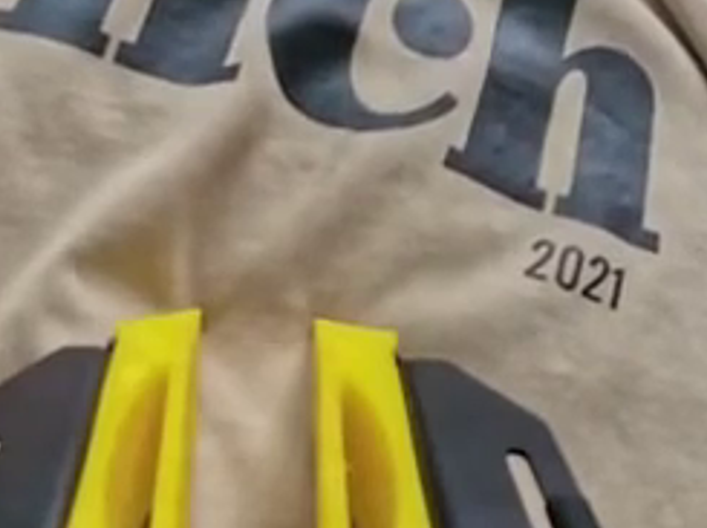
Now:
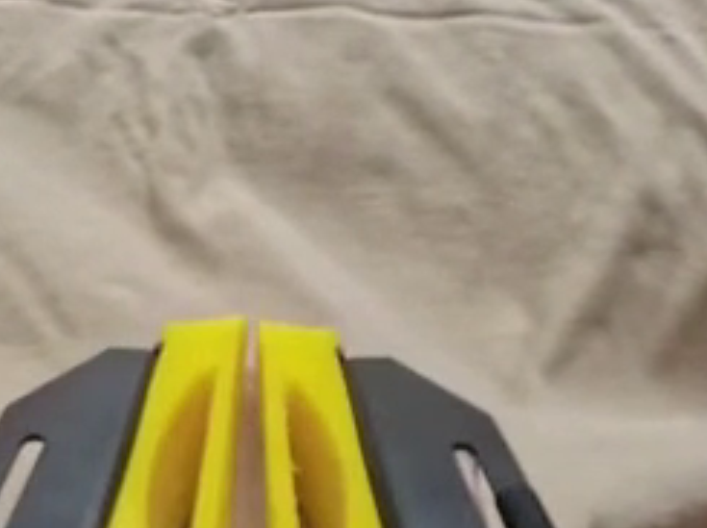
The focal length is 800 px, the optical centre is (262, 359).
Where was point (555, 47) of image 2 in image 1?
out of view
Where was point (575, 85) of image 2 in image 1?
out of view
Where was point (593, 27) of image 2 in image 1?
out of view
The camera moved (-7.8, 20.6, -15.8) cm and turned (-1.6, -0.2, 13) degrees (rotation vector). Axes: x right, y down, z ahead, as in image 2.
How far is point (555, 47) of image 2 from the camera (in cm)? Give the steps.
Same point in image 1: out of view, so can't triangulate
Depth by eye ≈ 28.5 cm
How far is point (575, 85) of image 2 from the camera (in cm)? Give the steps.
Same point in image 1: out of view, so can't triangulate
Depth by eye ≈ 28.0 cm
